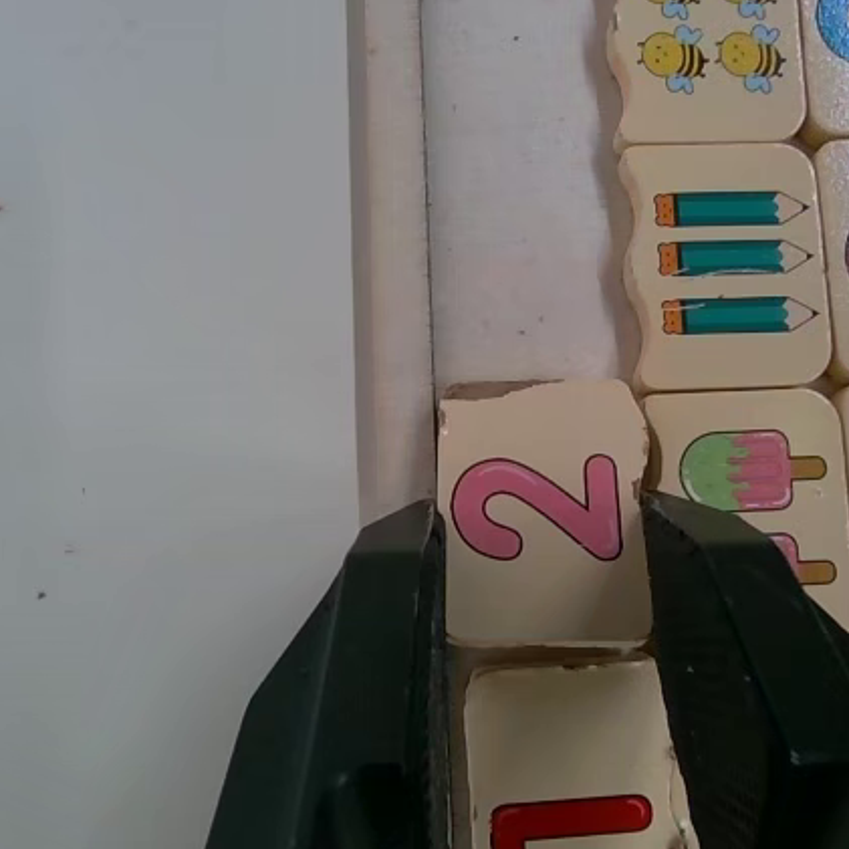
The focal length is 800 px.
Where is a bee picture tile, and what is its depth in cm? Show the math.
Position in the image: (702, 41)
Opposite edges: (609, 52), (799, 43)
Size in the image = sqrt((799 - 609)^2 + (52 - 43)^2) = 190 px
Physical size ≈ 2.8 cm
Distance = focal length * physical size / size in the image = 800 * 2.8 / 190 = 11.8 cm
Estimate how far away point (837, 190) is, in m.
0.112
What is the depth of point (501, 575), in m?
0.099
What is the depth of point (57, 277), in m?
0.113
